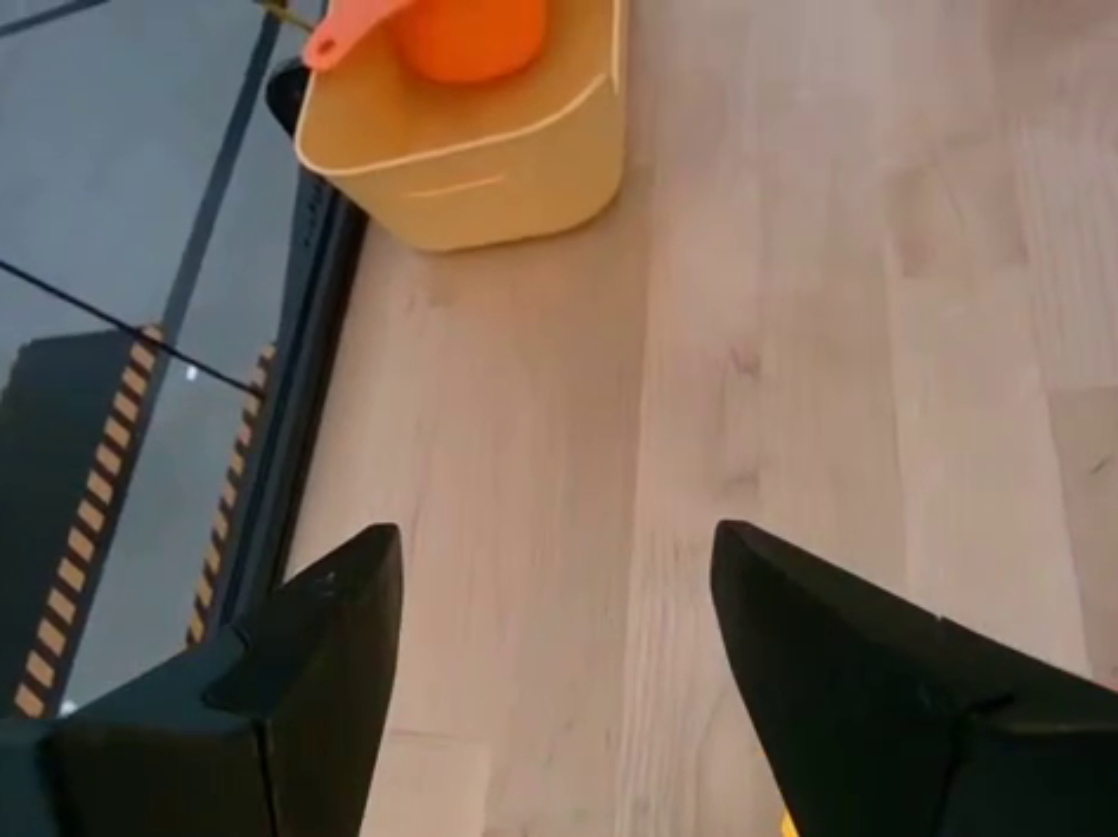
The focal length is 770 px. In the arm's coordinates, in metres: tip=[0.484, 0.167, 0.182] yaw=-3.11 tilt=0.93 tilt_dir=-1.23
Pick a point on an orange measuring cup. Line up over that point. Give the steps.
Orange measuring cup: pixel (466, 39)
Where the gripper would land: (727, 737)
Error right in the image ≈ -0.071 m
Error up in the image ≈ 0.324 m
Image right, in the arm's axes = (cos(yaw), sin(yaw)) = (cos(-3.11), sin(-3.11)) = (-1.000, -0.032)
Image up, in the arm's axes = (-sin(yaw), cos(yaw)) = (0.032, -1.000)
Move = error right * image right + error up * image up = -0.071 * (-1.000, -0.032) + 0.324 * (0.032, -1.000) = (0.081, -0.322) m
Goal = tip + move = (0.484, 0.167) + (0.081, -0.322) = (0.565, -0.155) m
Distance to move = sqrt(0.081^2 + (-0.322)^2) = 0.332 m
Lined up before the move (within 0.02 m)? 0.332 >= 0.02, so no
